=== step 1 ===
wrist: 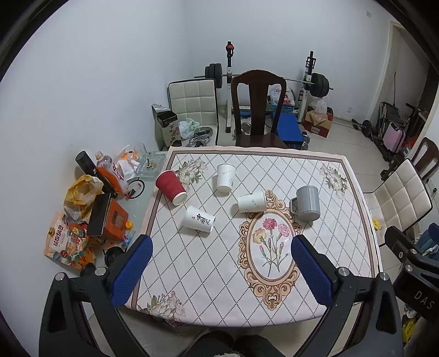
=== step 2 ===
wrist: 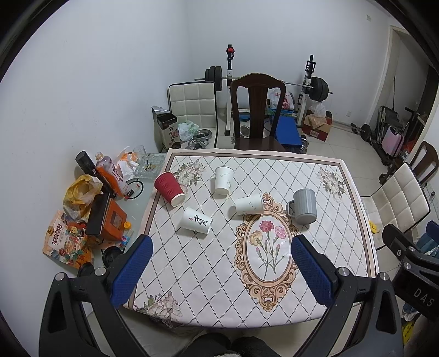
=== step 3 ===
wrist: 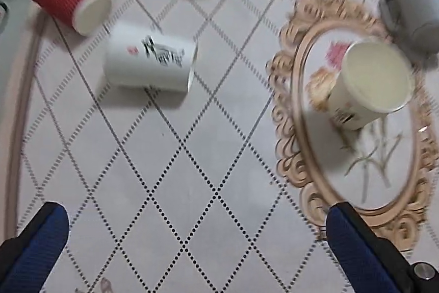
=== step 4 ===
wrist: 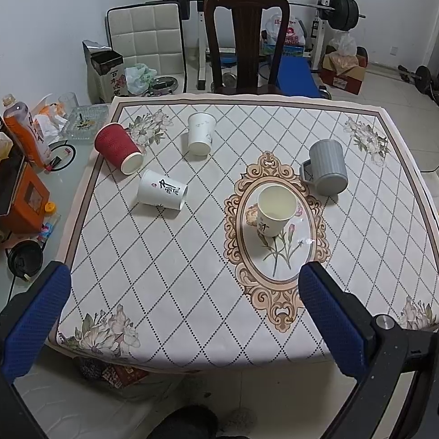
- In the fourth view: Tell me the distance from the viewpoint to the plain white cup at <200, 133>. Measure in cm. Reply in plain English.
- Approximately 63.1 centimeters.
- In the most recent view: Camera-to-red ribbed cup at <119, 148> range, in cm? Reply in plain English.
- 61.1 centimeters.
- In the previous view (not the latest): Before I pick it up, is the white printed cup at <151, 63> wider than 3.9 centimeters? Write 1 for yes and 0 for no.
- 1
